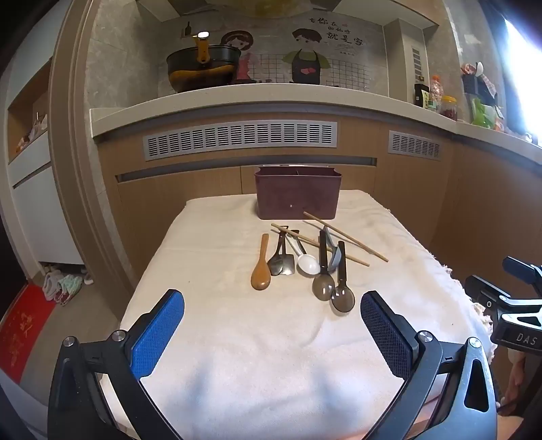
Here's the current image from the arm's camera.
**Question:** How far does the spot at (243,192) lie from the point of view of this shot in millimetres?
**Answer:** about 629 millimetres

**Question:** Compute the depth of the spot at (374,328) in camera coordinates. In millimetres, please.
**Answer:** about 90 millimetres

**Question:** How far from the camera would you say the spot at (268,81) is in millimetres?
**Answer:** about 920 millimetres

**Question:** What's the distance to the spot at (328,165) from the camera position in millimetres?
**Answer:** about 608 millimetres

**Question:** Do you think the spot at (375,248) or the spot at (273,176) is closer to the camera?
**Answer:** the spot at (375,248)

